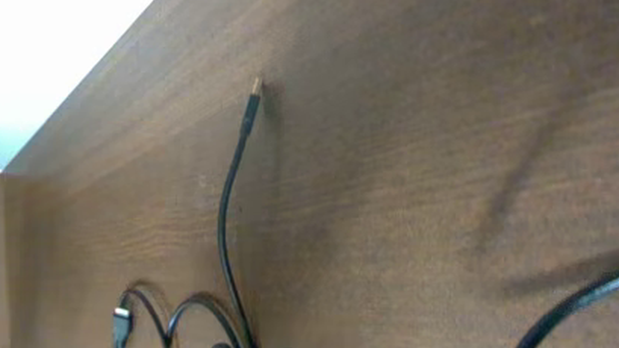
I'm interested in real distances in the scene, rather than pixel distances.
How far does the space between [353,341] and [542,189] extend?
134 mm

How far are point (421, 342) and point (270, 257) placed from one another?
0.413 ft

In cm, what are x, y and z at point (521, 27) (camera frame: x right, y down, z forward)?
(8.8, -6.1, 22.0)

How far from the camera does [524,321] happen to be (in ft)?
0.702

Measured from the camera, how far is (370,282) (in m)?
0.276

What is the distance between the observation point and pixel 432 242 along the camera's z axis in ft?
0.812

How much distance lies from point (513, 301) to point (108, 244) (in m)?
0.490

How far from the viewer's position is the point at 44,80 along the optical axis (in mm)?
649

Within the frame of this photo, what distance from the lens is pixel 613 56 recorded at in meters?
0.195

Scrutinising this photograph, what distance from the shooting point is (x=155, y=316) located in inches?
18.57

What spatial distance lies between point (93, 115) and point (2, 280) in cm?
65.5

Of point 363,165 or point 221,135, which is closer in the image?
point 363,165

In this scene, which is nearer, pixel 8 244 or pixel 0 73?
pixel 0 73

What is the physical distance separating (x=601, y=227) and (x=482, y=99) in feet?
0.238

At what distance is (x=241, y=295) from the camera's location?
36.6cm

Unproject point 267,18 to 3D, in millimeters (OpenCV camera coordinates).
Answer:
(-31, -109, 350)

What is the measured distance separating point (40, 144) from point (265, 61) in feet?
2.138

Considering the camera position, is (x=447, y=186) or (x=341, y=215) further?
(x=341, y=215)

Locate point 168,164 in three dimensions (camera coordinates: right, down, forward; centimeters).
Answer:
(-13.4, -0.9, 45.7)

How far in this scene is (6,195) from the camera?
1045 mm

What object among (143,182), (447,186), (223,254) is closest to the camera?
(447,186)

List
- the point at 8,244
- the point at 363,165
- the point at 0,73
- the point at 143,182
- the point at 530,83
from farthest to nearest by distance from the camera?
the point at 8,244 → the point at 0,73 → the point at 143,182 → the point at 363,165 → the point at 530,83

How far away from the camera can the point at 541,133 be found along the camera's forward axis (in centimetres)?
21.2
